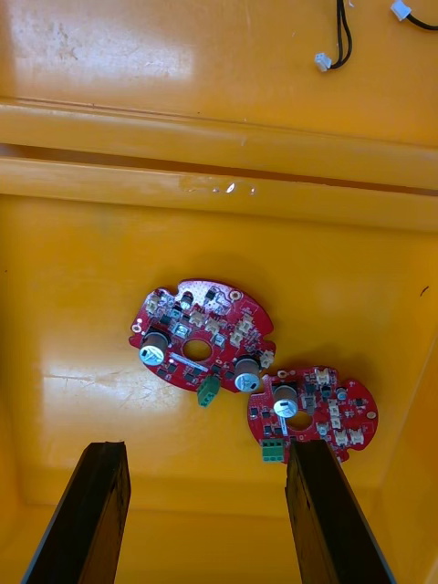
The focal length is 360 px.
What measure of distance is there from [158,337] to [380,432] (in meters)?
0.19

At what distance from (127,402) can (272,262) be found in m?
0.15

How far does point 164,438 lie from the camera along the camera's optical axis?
0.912 feet

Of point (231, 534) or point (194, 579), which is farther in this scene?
point (231, 534)

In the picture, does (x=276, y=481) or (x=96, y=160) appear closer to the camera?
(x=96, y=160)

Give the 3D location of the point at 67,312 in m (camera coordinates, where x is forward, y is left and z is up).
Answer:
(0.238, 0.095, -0.020)

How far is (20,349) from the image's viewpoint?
249mm

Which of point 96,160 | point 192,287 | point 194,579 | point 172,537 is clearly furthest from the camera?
point 172,537

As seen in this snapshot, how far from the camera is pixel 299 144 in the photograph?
140mm

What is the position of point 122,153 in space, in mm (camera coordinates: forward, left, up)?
(141, 35, 51)

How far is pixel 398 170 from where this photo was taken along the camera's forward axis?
14.3cm

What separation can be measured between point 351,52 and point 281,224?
0.10 meters

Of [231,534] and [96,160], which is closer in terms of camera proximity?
[96,160]

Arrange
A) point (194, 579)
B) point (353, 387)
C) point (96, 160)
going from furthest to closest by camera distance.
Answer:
point (194, 579)
point (353, 387)
point (96, 160)

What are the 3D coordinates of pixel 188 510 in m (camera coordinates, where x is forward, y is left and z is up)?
(0.308, 0.019, -0.197)

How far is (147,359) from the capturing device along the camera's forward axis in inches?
8.86

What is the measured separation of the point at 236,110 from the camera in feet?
0.64

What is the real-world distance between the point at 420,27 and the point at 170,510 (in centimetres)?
37.8

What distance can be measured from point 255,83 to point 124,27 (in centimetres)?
7.2

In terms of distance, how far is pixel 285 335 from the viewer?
0.798 feet

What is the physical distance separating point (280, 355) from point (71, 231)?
160 millimetres

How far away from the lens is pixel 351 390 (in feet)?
0.79

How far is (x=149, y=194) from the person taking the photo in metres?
0.15
